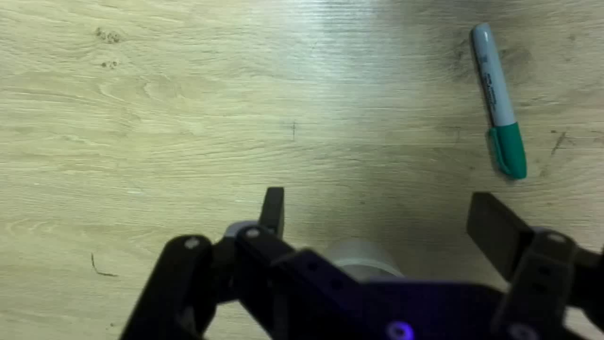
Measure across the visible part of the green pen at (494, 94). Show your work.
Actual size ≈ 13.4 cm
Edge pixels: (477, 25), (516, 178)
Apparent size = √((516 − 477)² + (178 − 25)²) = 158 px
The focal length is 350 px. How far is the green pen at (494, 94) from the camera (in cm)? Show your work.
Depth = focal length × actual size / apparent size = 350 × 13.4 / 158 = 29.7 cm
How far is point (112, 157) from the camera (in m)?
0.366
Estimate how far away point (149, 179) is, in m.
0.367
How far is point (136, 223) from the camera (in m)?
0.382
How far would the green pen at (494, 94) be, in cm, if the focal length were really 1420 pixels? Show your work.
Depth = focal length × actual size / apparent size = 1420 × 13.4 / 158 = 120.4 cm
